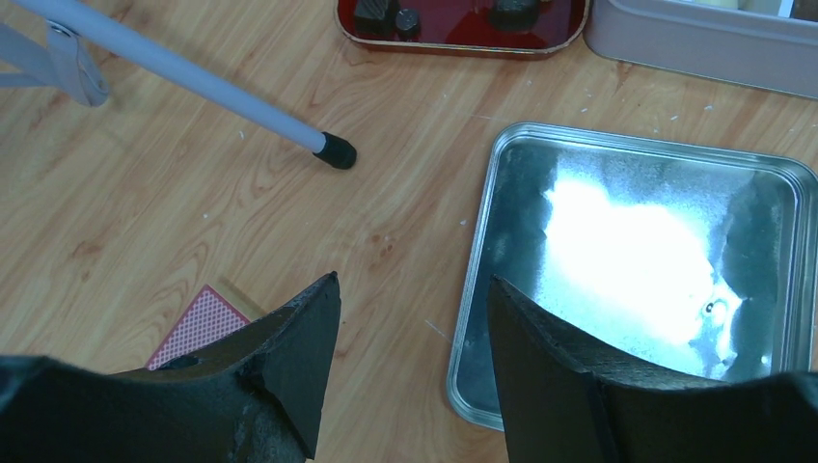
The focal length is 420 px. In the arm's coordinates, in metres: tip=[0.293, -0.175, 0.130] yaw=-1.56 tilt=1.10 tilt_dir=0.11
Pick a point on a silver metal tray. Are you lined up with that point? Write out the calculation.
Silver metal tray: at (651, 233)
Going straight down, the gripper lands at: (448, 300)
Gap right in the picture ≈ 0.123 m
Gap up in the picture ≈ 0.040 m
Picture right, in the arm's axes = (cos(yaw), sin(yaw)) = (cos(-1.56), sin(-1.56)) = (0.011, -1.000)
Picture up, in the arm's axes = (-sin(yaw), cos(yaw)) = (1.000, 0.011)
Move = gap right × picture right + gap up × picture up = 0.123 × (0.011, -1.000) + 0.040 × (1.000, 0.011) = (0.041, -0.123) m
New position = tip + move = (0.293, -0.175) + (0.041, -0.123) = (0.334, -0.298) m
Distance to move = √(0.041² + (-0.123)²) = 0.130 m
Lined up (within 0.02 m)? 0.130 ≥ 0.02, so no
